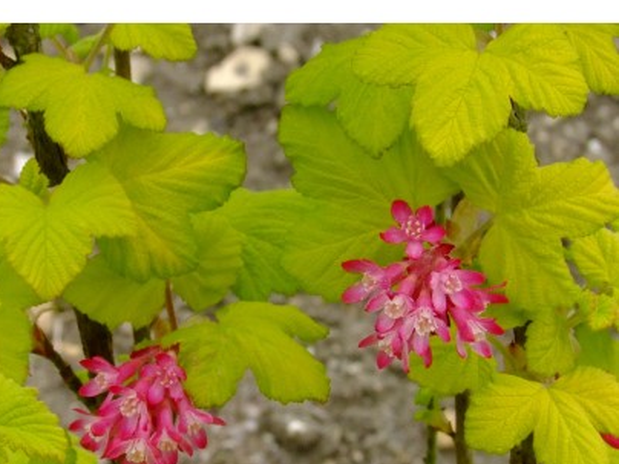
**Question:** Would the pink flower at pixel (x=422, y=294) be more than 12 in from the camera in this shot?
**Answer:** Yes.

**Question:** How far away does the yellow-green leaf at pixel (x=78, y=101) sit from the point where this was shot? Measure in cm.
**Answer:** 63.3 cm.

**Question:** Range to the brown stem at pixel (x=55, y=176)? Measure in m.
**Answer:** 0.693 m.

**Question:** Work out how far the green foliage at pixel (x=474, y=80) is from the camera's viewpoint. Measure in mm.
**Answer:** 593 mm.

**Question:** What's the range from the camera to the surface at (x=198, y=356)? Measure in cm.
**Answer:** 65.9 cm.

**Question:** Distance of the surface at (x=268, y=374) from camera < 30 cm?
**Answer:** No.

